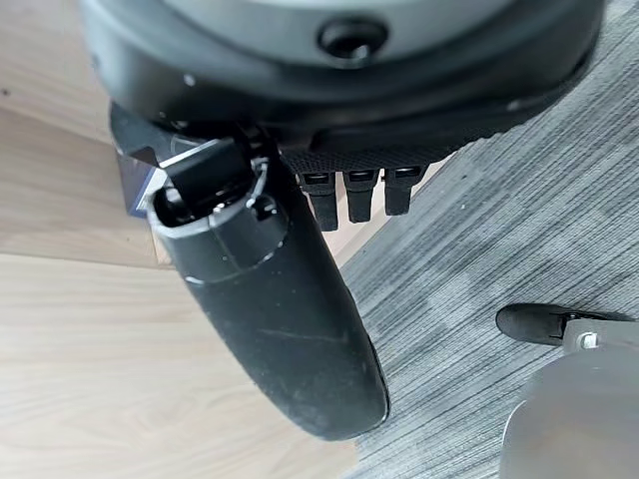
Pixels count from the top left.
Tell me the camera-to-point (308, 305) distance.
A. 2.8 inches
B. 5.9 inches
A. 2.8 inches
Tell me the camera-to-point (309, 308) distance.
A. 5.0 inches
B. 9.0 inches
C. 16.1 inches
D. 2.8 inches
D. 2.8 inches
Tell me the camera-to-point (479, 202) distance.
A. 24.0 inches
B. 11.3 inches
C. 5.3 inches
A. 24.0 inches
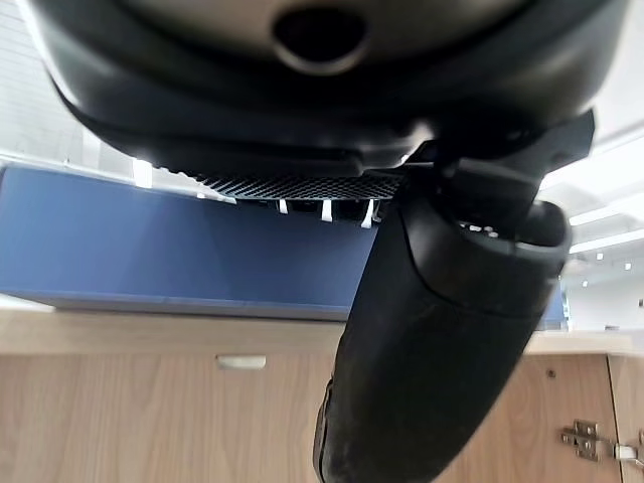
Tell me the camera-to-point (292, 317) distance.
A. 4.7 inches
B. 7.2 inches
A. 4.7 inches
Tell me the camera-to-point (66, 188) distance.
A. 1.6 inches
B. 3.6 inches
B. 3.6 inches
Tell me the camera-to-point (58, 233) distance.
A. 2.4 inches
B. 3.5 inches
B. 3.5 inches
